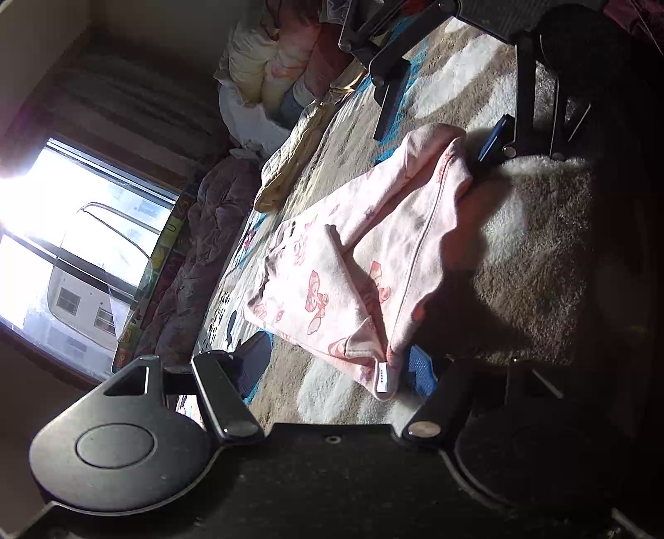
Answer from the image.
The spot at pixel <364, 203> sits 0.24 m from the camera.
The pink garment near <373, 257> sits 0.20 m from the camera.
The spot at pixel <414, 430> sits 0.06 m from the camera.
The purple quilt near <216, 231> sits 1.51 m from the camera.
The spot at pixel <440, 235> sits 0.15 m from the camera.
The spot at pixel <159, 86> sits 1.54 m from the camera.
